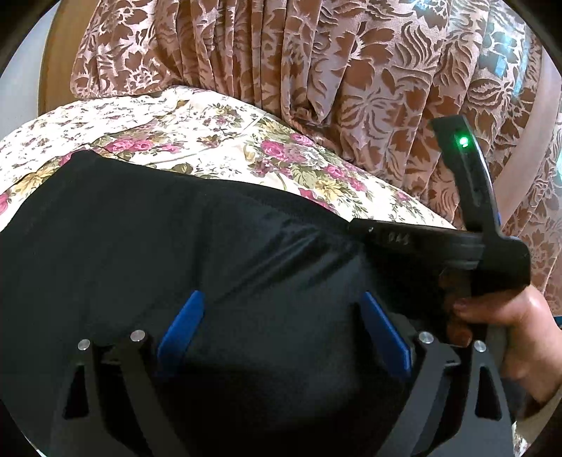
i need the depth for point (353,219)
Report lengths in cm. 21.9 centimetres
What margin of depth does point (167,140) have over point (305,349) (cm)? 12.7 centimetres
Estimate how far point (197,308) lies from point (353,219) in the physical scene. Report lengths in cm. 17.8 centimetres
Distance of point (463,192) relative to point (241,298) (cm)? 15.0 centimetres
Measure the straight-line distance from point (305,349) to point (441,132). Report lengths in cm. 16.1 centimetres
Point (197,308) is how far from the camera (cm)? 9.4 centimetres
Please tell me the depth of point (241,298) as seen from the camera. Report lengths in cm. 11.0 centimetres
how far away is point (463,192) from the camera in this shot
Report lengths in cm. 9.8 centimetres
